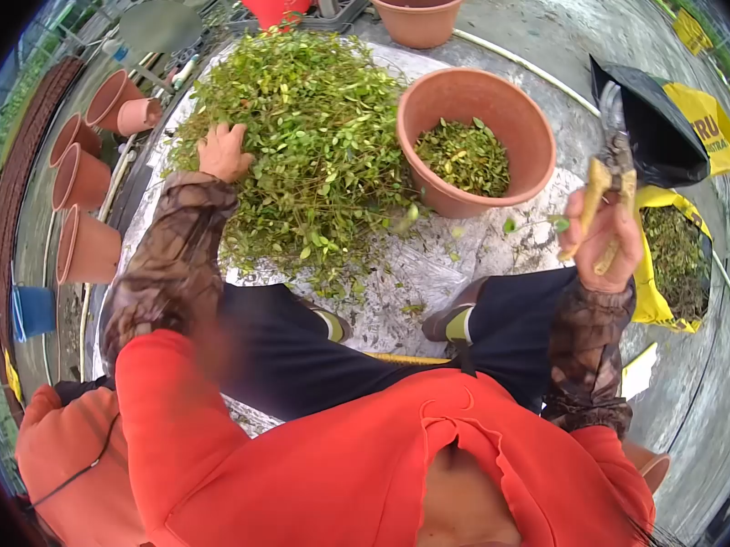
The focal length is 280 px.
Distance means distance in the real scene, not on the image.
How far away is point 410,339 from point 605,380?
1.558 ft

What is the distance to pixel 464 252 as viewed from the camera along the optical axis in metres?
0.642

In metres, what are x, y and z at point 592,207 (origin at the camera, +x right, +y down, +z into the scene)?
(0.188, -0.056, 0.172)

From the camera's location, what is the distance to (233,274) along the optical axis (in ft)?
2.338

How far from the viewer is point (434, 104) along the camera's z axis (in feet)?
1.667

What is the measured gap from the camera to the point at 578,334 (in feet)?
0.788

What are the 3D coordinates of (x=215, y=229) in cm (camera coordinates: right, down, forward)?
(-19.9, -5.8, 33.2)

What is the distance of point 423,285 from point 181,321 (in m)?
0.535

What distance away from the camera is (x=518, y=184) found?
504mm

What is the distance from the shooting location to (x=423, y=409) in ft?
0.863

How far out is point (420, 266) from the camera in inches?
25.64

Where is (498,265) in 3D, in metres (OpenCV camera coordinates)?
(0.328, -0.020, 0.638)

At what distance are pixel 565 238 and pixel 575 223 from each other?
0.017m

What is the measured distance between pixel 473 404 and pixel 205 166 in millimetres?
464

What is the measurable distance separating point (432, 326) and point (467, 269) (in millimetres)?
171

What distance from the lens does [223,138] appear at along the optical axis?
1.129 feet

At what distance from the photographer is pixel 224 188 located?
11.75 inches
